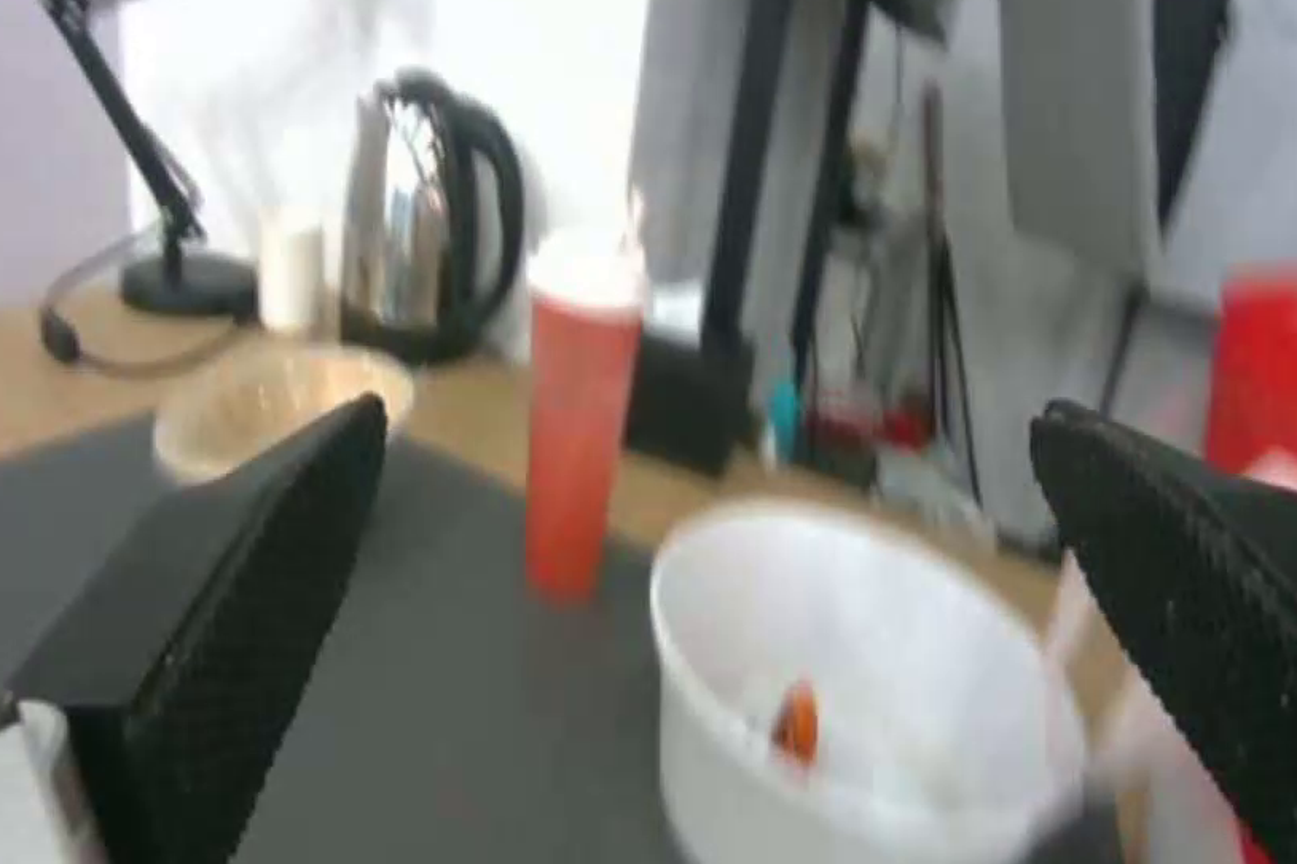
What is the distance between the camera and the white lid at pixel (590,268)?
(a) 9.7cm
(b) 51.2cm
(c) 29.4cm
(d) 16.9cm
b
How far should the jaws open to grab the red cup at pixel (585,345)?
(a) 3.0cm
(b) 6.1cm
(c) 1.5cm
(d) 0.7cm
b
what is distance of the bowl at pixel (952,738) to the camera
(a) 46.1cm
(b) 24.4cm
a
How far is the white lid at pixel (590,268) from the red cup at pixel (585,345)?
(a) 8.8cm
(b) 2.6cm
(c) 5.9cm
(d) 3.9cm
d
